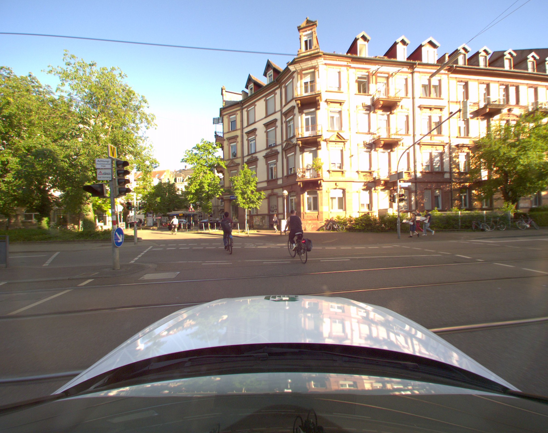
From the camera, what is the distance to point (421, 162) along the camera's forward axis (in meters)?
19.9

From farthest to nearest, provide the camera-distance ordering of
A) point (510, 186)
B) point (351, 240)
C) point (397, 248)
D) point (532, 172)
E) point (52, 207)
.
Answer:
1. point (52, 207)
2. point (510, 186)
3. point (532, 172)
4. point (351, 240)
5. point (397, 248)

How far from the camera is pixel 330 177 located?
18.8 m

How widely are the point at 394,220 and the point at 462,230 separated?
5.06 meters

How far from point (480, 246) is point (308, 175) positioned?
41.9ft

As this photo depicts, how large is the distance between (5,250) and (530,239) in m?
24.3

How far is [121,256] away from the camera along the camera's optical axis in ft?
29.5

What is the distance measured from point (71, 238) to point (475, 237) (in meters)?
27.1

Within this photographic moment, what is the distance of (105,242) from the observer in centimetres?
1463

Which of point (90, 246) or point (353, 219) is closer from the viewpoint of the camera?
point (90, 246)

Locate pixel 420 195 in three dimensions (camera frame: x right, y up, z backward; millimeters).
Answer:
(14202, 2042, -19903)

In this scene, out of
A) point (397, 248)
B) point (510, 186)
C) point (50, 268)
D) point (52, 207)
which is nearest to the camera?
point (50, 268)

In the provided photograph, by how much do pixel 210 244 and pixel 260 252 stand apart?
5.07m

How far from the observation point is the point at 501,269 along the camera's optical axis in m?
5.54

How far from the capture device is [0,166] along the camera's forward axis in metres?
13.6

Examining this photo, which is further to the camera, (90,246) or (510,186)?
(510,186)

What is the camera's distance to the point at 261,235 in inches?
683

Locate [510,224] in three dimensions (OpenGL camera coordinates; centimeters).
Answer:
(1976, -68, -1690)

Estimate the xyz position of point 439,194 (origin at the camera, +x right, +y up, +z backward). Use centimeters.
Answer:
(1645, 219, -2034)

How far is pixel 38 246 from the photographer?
518 inches

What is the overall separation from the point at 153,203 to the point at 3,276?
3192 cm

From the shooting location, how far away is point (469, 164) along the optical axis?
19.3 meters
